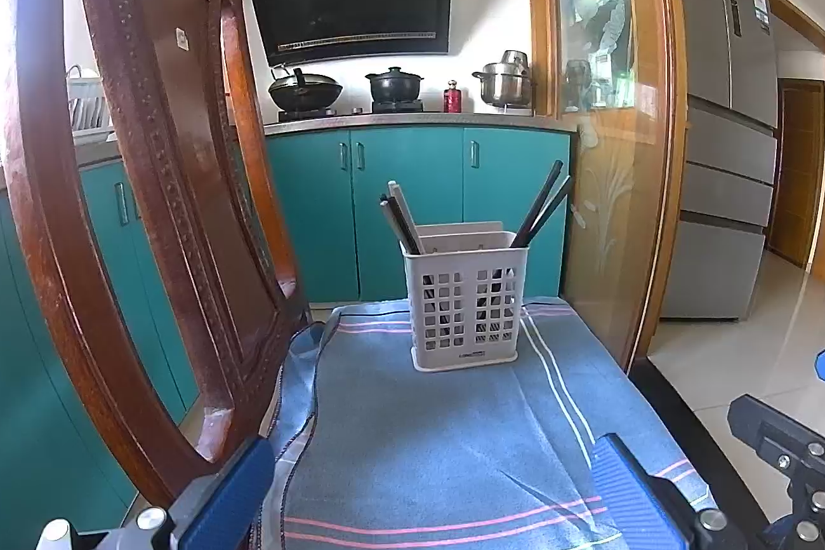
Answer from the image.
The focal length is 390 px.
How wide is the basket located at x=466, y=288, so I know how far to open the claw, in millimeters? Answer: 136 mm
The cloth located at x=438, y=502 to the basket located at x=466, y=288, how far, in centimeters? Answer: 23.7 cm
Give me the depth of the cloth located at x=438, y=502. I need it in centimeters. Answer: 31.0 cm
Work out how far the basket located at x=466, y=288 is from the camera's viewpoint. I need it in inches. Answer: 17.4 in
